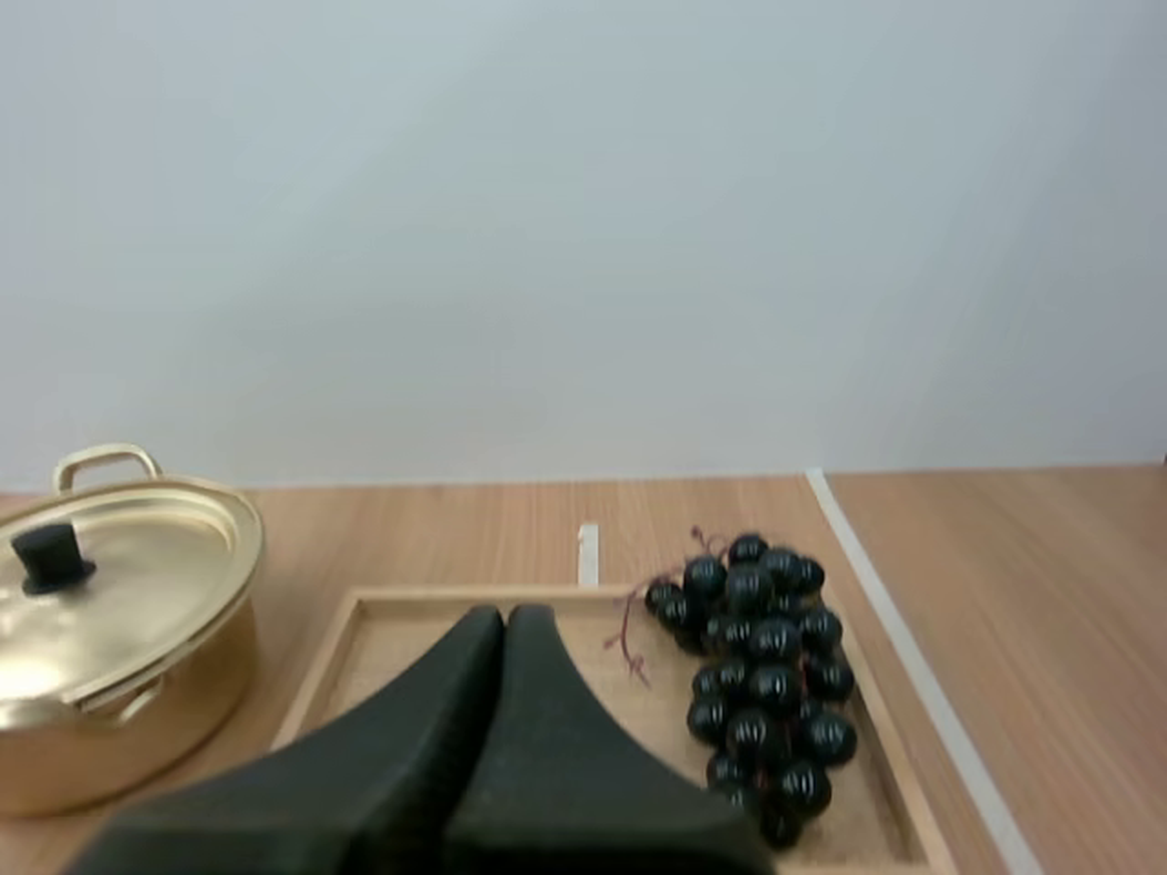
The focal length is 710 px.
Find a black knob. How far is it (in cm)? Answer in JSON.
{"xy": [50, 555], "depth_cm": 30.0}
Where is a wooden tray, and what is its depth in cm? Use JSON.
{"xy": [877, 828], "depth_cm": 26.8}
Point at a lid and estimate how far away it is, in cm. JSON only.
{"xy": [99, 602], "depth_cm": 30.0}
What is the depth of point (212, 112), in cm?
40.1
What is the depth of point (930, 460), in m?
0.512
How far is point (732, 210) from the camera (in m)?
0.428
